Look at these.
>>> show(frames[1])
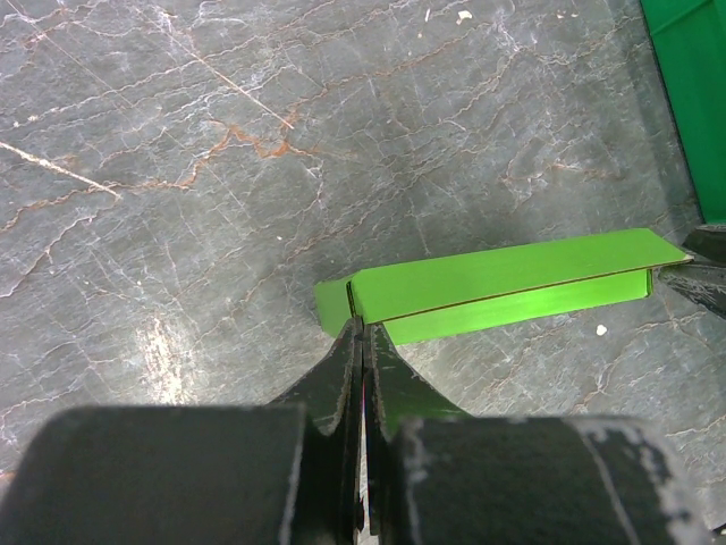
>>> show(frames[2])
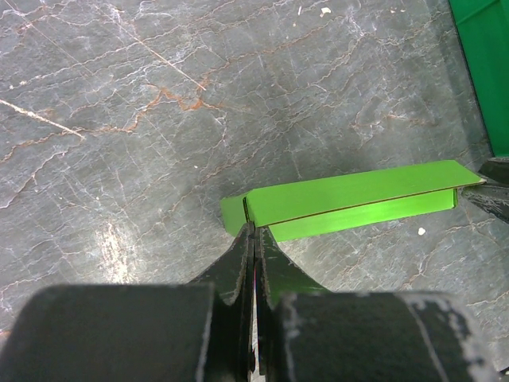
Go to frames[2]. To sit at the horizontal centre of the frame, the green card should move left.
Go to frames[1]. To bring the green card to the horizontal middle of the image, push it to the left.
